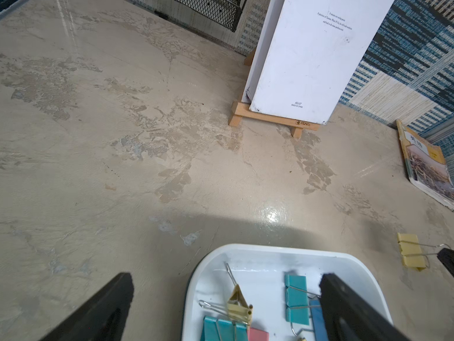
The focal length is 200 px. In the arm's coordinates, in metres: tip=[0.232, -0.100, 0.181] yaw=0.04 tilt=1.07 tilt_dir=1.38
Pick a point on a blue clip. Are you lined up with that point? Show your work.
Blue clip: at (224, 333)
Where the gripper would land if it went straight down: (188, 290)
Offset right in the image ≈ 0.054 m
Offset up in the image ≈ -0.034 m
Image right, in the arm's axes = (cos(yaw), sin(yaw)) = (cos(0.04), sin(0.04)) = (0.999, 0.040)
Image up, in the arm's axes = (-sin(yaw), cos(yaw)) = (-0.040, 0.999)
Move = offset right * image right + offset up * image up = 0.054 * (0.999, 0.040) + (-0.034) * (-0.040, 0.999) = (0.055, -0.032) m
Goal = tip + move = (0.232, -0.100) + (0.055, -0.032) = (0.287, -0.132) m
Distance to move = sqrt(0.055^2 + (-0.032)^2) = 0.064 m
Lined up (within 0.02 m)? 0.064 >= 0.02, so no
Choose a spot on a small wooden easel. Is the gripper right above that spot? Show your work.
Small wooden easel: at (240, 108)
Where the gripper would land if it went straight down: (188, 290)
Offset right in the image ≈ 0.068 m
Offset up in the image ≈ 0.253 m
Image right, in the arm's axes = (cos(yaw), sin(yaw)) = (cos(0.04), sin(0.04)) = (0.999, 0.040)
Image up, in the arm's axes = (-sin(yaw), cos(yaw)) = (-0.040, 0.999)
Move = offset right * image right + offset up * image up = 0.068 * (0.999, 0.040) + 0.253 * (-0.040, 0.999) = (0.058, 0.255) m
Goal = tip + move = (0.232, -0.100) + (0.058, 0.255) = (0.290, 0.155) m
Distance to move = sqrt(0.058^2 + 0.255^2) = 0.262 m
Lined up (within 0.02 m)? 0.262 >= 0.02, so no
